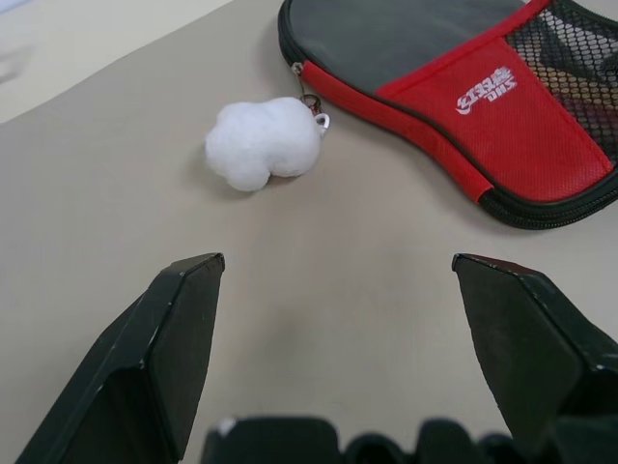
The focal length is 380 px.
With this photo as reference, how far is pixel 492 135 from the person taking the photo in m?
0.196

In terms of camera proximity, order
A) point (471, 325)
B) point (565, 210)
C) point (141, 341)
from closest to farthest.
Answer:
point (141, 341) → point (471, 325) → point (565, 210)

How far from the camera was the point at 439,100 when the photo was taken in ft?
0.687

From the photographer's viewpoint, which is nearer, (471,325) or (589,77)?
(471,325)

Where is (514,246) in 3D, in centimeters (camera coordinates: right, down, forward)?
(9.8, 0.6, 18.0)

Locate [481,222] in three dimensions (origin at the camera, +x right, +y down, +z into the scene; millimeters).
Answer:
(85, -5, 187)

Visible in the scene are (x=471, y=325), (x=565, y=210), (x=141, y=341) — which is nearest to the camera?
(x=141, y=341)

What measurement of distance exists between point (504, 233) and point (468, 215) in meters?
0.019

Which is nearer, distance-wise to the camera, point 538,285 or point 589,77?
point 538,285

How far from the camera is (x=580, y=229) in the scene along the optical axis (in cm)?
18.2

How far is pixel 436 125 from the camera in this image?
0.200 metres

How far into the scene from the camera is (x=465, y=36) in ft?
0.770

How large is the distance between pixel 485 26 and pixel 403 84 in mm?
75

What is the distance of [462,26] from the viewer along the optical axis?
0.240 meters

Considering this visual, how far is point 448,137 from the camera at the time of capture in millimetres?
197

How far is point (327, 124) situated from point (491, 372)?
0.556 ft

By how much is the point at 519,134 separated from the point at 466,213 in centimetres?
5.0

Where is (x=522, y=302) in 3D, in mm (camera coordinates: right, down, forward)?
(41, 13, 73)

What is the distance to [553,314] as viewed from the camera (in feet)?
0.217

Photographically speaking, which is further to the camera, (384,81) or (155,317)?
(384,81)

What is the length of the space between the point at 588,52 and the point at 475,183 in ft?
0.372

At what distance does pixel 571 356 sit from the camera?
0.061m

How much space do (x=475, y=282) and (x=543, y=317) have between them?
0.089 feet
